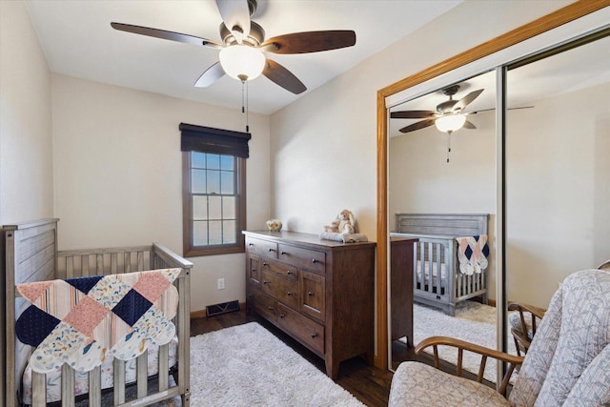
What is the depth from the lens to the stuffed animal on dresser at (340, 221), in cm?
258.6
